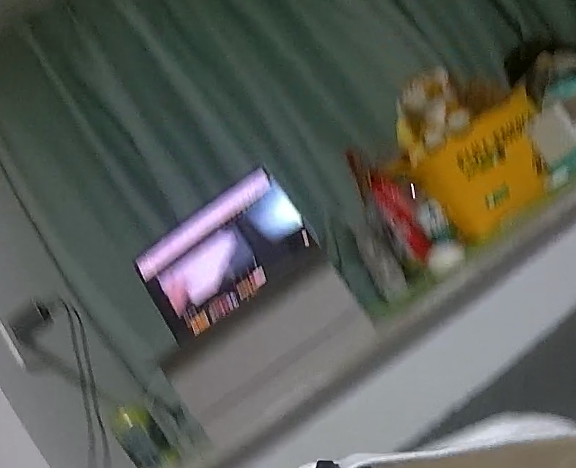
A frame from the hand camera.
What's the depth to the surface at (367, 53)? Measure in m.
1.507
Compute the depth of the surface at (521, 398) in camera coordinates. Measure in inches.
23.3
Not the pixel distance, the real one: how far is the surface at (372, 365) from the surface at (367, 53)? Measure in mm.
1034
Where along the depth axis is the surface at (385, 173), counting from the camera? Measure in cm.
135.4
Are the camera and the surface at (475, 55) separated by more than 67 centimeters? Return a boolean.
True
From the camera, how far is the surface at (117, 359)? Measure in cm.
123.4
